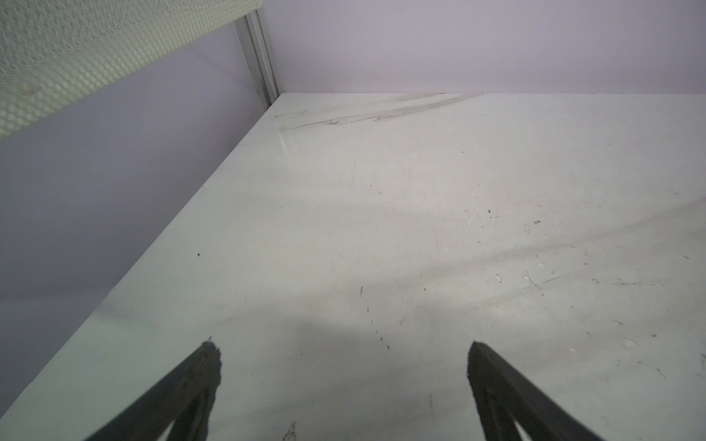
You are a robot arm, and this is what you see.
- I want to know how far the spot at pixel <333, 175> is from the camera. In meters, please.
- 0.269 meters
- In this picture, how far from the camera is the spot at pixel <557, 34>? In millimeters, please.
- 312 millimeters
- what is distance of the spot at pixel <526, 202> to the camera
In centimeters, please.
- 21.6 centimeters
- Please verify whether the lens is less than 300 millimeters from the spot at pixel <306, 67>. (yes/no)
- No
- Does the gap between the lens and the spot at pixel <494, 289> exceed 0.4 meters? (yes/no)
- No
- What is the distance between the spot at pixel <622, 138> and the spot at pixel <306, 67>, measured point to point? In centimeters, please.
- 42.3 centimeters
